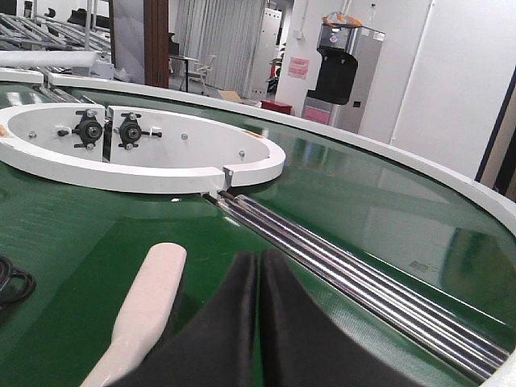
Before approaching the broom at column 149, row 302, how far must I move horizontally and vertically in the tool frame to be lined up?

Left: 8.2 cm, then down: 13.0 cm.

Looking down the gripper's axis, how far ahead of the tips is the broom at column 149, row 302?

15.8 cm.

